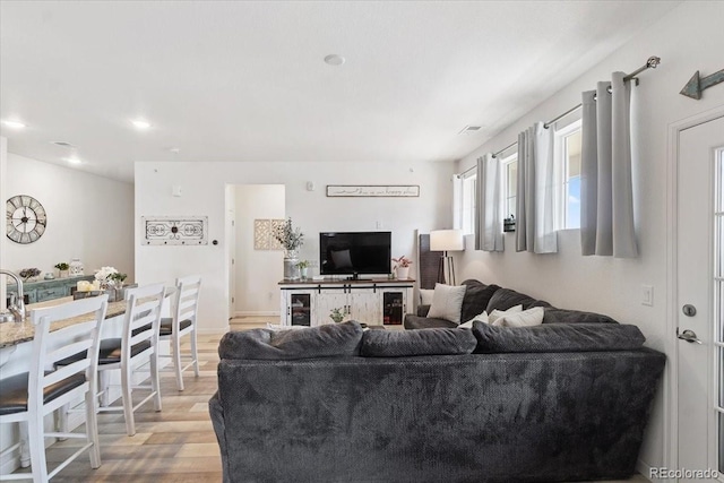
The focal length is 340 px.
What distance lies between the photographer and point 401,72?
2.54 m

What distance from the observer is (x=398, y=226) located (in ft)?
17.5

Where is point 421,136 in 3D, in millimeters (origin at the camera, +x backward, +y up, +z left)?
(-4066, 1241, -700)

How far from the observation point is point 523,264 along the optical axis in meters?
3.42

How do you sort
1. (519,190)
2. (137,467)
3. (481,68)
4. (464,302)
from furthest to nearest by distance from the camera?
(464,302) → (519,190) → (481,68) → (137,467)

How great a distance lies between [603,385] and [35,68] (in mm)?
4172

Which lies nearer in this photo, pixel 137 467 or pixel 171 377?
pixel 137 467

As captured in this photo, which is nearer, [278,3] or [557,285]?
[278,3]

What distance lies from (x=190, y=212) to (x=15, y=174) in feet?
7.94

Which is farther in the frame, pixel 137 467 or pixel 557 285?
pixel 557 285

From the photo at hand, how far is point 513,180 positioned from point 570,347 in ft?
7.97

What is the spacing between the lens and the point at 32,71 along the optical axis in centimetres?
252

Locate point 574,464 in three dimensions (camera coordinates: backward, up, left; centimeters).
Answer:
(-186, -120, -114)

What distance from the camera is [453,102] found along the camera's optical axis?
10.1 ft

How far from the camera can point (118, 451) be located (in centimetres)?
227

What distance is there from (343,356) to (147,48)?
89.8 inches

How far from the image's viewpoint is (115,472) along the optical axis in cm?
206

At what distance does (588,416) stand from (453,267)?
3366mm

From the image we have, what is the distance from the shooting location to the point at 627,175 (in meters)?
2.01

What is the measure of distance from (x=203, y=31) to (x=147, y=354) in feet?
7.73

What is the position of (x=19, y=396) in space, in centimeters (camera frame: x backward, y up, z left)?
(-169, -76, 168)

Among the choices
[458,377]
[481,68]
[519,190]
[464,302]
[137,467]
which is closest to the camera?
[458,377]

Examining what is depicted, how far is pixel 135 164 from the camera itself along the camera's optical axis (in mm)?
5199
